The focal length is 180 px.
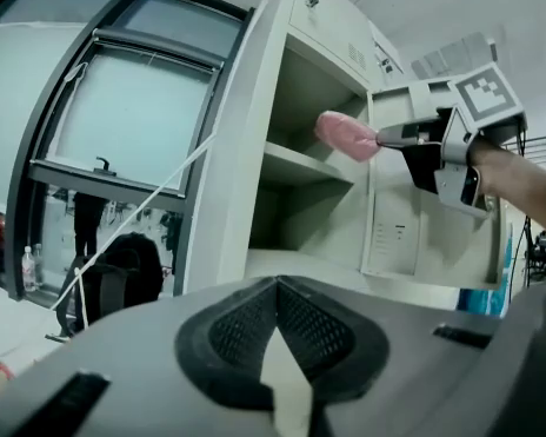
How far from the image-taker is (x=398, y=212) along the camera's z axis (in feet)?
0.987

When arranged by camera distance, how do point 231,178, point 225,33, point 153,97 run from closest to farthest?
point 231,178
point 153,97
point 225,33

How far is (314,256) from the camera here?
0.482 metres

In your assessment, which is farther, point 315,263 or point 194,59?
point 194,59

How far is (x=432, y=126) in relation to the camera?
0.487 ft

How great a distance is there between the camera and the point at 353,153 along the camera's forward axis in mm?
265

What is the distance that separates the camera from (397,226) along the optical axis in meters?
0.301

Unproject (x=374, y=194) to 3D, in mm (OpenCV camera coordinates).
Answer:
(211, -44, 336)

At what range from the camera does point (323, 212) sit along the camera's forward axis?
474mm

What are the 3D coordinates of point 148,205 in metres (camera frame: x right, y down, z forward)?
(-0.577, -0.045, 0.730)

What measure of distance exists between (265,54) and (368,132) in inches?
7.96

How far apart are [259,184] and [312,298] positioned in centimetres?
55.6

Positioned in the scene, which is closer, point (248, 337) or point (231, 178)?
point (248, 337)

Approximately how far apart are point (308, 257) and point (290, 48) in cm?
48.3

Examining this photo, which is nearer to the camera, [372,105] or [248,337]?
[248,337]

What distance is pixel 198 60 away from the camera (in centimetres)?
72.8

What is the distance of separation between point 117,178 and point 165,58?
0.731 meters

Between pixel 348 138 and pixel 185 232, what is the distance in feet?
2.643

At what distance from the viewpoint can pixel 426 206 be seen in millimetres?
261

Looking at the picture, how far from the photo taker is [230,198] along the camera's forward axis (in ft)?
0.667

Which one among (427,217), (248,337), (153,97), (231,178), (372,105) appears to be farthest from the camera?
(153,97)

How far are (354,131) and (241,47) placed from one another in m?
1.132

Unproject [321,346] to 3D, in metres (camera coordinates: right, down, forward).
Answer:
(0.023, 0.062, 0.076)
